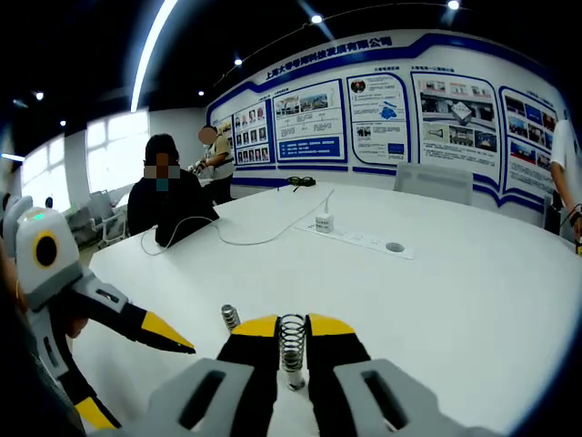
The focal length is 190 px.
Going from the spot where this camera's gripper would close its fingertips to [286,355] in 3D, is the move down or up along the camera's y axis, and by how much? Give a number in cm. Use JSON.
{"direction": "down", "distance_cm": 2.5}

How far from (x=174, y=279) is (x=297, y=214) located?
39.9 cm

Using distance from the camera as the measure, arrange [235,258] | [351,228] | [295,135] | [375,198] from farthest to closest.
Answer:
[295,135]
[375,198]
[351,228]
[235,258]

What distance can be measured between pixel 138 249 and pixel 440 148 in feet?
7.425

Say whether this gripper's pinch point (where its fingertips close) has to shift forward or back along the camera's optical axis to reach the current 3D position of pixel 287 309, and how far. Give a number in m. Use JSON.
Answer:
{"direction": "forward", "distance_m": 0.105}

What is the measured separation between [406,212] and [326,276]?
1.380ft

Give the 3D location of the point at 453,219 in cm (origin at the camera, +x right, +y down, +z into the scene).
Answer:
(51.7, -1.7, 46.4)

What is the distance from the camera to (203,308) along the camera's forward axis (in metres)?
0.230

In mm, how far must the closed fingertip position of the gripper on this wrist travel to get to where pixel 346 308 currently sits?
124

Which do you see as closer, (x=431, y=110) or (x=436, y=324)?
(x=436, y=324)

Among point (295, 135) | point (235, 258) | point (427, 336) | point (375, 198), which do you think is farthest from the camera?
point (295, 135)

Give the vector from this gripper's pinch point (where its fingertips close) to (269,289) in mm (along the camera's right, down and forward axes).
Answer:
(-41, 33, 147)

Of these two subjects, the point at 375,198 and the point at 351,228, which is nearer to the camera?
the point at 351,228

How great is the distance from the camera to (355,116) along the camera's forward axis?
185.1 cm

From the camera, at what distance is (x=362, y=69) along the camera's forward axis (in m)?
1.524

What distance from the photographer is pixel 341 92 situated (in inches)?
71.69

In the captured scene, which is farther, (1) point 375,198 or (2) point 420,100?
(2) point 420,100

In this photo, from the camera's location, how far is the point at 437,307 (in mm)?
188

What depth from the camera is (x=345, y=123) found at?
1.966 meters

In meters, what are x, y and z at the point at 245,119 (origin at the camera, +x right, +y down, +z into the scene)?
(-0.884, -1.925, 3.037)

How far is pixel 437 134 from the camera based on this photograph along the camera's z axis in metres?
1.323

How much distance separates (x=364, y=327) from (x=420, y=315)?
8.0 centimetres

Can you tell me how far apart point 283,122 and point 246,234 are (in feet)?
8.496

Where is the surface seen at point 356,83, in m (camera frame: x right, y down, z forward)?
(0.701, -1.615, 1.655)

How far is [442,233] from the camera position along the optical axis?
0.385 m

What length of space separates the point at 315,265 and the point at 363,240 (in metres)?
0.136

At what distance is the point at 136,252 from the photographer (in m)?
0.390
